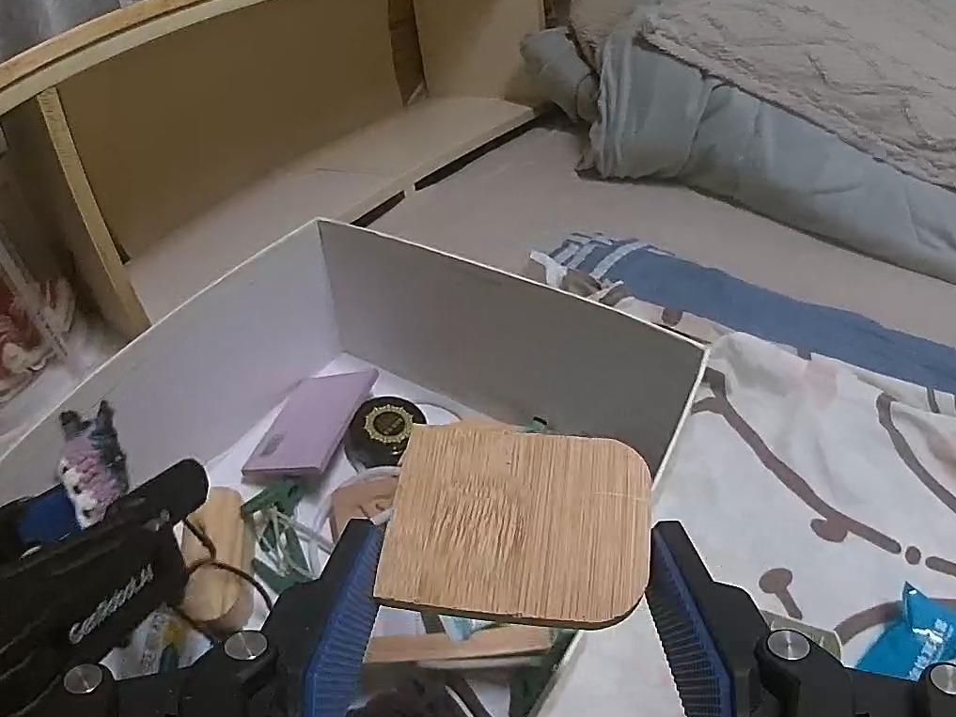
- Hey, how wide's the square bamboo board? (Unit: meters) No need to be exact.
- 0.05 m
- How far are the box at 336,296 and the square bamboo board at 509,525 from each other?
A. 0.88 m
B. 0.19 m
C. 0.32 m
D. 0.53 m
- C
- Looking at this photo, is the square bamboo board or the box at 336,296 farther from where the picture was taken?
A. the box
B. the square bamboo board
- A
